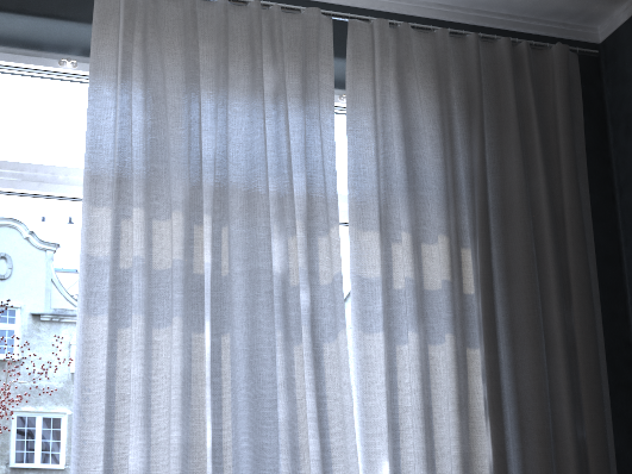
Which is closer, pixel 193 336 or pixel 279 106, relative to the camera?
pixel 193 336

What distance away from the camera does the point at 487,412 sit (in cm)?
348

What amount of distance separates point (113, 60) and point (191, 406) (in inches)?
46.5

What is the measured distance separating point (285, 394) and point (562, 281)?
1146mm

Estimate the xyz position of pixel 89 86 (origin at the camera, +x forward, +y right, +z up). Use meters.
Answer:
(3.44, -0.74, 0.49)

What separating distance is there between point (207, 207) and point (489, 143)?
1094mm

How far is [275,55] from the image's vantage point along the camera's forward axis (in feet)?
11.9

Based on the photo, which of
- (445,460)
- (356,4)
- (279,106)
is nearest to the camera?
(445,460)

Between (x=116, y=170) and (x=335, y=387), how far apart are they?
97 cm

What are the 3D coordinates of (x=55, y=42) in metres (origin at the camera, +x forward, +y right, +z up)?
(3.79, -0.93, 0.70)

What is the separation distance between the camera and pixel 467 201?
3742 mm

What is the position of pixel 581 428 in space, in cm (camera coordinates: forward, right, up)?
(359, 90, -65)

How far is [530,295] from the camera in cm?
364

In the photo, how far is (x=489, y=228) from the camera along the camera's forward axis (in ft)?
12.1

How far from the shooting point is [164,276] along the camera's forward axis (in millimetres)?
3243

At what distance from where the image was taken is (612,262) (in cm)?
407

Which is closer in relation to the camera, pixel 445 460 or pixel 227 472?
pixel 227 472

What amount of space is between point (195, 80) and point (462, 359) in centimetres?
127

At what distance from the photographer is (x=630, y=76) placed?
13.7 ft

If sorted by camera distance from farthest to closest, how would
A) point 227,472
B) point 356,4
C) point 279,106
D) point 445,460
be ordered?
point 356,4, point 279,106, point 445,460, point 227,472

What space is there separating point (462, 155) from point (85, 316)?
1.47 metres

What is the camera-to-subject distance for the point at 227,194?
3423 mm
